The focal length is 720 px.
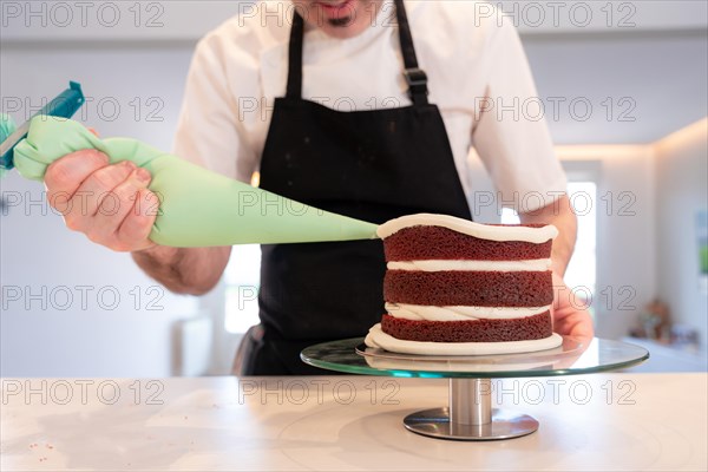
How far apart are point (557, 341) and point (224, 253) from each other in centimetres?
77

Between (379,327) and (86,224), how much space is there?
0.40m

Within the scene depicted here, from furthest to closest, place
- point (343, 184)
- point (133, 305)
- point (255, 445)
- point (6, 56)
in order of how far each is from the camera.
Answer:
point (133, 305) > point (6, 56) > point (343, 184) > point (255, 445)

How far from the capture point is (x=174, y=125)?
206 inches

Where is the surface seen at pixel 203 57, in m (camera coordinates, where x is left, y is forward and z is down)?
(0.30, 1.44, -0.36)

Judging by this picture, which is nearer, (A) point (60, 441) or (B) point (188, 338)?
(A) point (60, 441)

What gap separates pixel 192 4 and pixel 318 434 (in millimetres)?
2087

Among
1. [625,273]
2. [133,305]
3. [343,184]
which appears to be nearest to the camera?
[343,184]

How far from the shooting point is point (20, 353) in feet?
10.9

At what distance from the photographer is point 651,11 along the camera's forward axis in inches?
95.0

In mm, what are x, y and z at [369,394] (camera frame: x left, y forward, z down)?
(-22, 1002, 220)

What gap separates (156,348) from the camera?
5.56 m

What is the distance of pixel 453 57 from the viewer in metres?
1.39

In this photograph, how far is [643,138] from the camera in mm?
5680

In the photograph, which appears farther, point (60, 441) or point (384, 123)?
point (384, 123)

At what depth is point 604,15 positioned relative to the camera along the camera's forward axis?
2596 millimetres

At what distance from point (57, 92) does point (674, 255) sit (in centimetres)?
459

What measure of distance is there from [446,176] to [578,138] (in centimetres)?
436

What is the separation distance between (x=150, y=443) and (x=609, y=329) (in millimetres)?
5706

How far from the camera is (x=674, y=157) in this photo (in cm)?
555

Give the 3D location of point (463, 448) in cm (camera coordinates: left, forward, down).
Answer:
(-11, 74, 22)

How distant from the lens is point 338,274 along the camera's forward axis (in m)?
1.33
